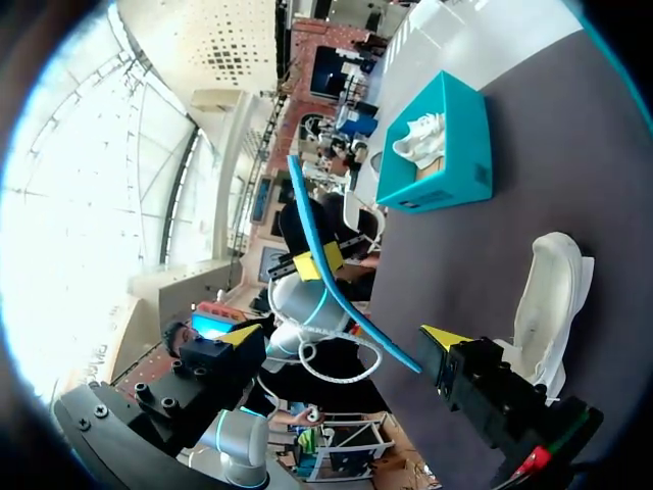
**Question:** What's the 3D distance pixel (243, 159) to the curved insole @ (329, 278)? Report lengths in feet.
**Answer:** 27.1

**Question:** What's the distance to pixel (387, 107) from the camera position? Report lengths in feet.
**Answer:** 11.4

**Question:** The curved insole @ (329, 278) is how far from the camera? Report lengths in feet.
**Answer:** 0.6

**Question:** Distance of pixel (251, 135) relative to pixel (236, 156)? Report lengths in feet.
**Answer:** 3.2

**Question:** Q: distance between pixel (233, 402) and pixel (178, 248)? Report lengths in feet.
**Answer:** 28.5

**Question:** How far is pixel (178, 248) from where the picture was taken? Report lengths in feet.
**Answer:** 20.7

**Question:** Which is nearer to us in this shot, pixel (236, 156) or pixel (233, 402)?
**Answer:** pixel (233, 402)

